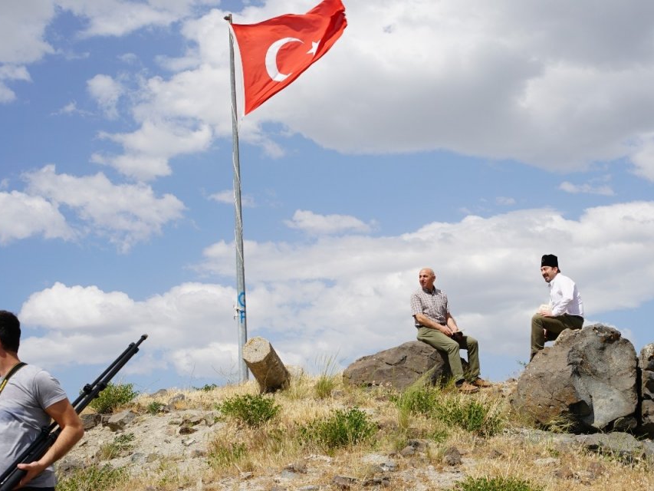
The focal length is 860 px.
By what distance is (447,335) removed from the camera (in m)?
15.0

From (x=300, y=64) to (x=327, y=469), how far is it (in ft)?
33.3

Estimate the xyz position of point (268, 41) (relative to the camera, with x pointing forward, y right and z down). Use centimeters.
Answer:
(1847, -124, -438)

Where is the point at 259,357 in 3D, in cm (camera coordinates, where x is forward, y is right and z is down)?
(1504, -117, 196)

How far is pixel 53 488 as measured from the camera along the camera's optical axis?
19.9 ft

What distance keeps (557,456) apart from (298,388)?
5.35 metres

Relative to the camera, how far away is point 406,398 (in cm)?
1291

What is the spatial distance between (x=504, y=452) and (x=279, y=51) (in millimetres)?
10472

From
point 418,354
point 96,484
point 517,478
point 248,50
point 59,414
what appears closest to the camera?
point 59,414

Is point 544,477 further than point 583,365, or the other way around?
point 583,365

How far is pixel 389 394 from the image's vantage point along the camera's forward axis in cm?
1451

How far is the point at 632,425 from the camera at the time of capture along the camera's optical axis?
1277 cm

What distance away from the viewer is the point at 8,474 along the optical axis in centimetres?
581

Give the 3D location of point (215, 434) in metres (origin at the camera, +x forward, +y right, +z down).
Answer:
(13.28, -1.70, 2.90)

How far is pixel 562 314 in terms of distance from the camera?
45.7 ft

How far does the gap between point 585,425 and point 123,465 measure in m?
6.97

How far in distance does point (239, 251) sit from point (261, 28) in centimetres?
494

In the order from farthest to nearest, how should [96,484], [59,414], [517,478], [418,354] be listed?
[418,354], [96,484], [517,478], [59,414]

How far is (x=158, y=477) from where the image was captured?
1172 centimetres

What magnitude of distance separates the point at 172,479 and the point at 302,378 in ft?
16.6

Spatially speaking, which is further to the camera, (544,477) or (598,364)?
(598,364)

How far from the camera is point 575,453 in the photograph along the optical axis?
1132 cm
